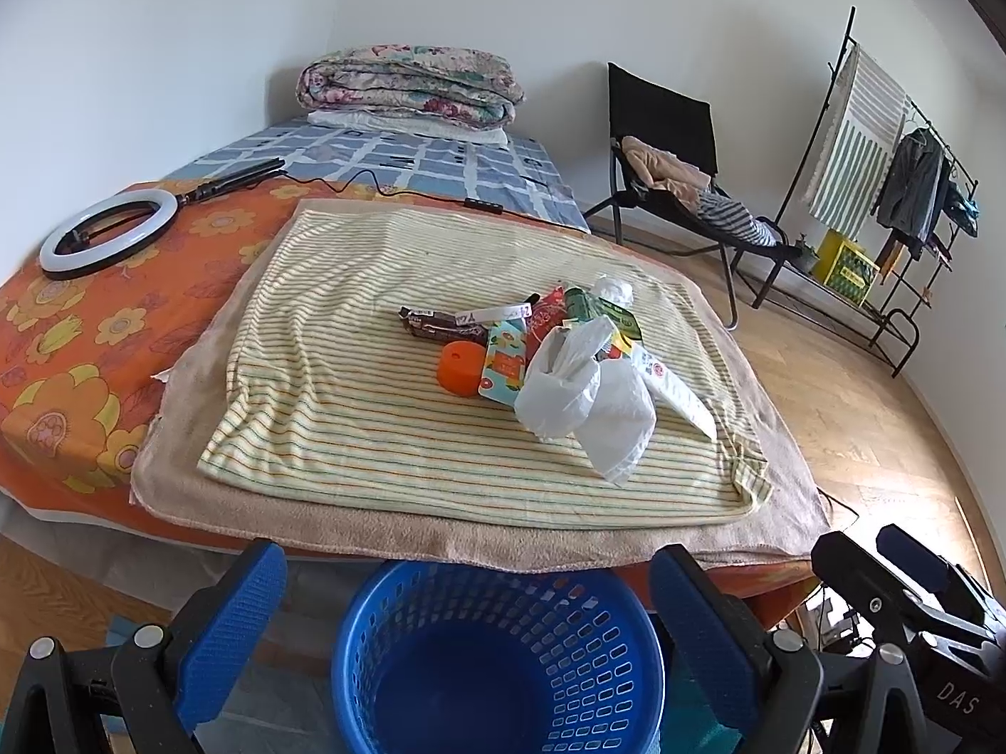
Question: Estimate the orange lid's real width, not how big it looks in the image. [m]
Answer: about 0.034 metres

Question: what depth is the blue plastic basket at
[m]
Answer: about 0.453 metres

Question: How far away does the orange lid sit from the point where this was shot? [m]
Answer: about 0.345 metres

